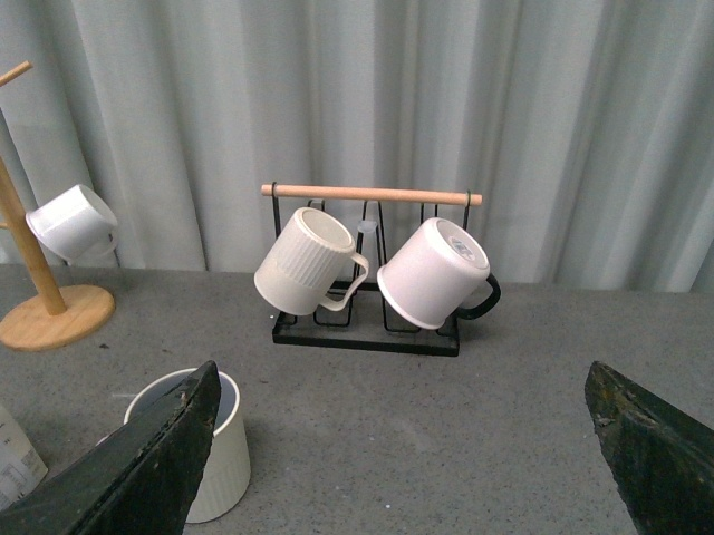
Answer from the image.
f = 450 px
Q: how far away is pixel [345, 416] from the camera in this shot
A: 11 centimeters B: 22 centimeters C: 45 centimeters
A: C
Q: I'd like to know the distance between pixel [193, 45] and pixel [170, 415].
A: 90 centimeters B: 37 centimeters C: 57 centimeters
A: C
Q: Tell me if pixel [170, 415] is farther away than pixel [38, 451].
A: No B: Yes
A: A
Q: Quick one: depth of pixel [443, 84]?
A: 266 centimeters B: 122 centimeters C: 56 centimeters D: 581 centimeters
A: C
Q: Quick one: depth of pixel [111, 118]?
A: 109 centimeters B: 411 centimeters C: 56 centimeters D: 211 centimeters
A: C
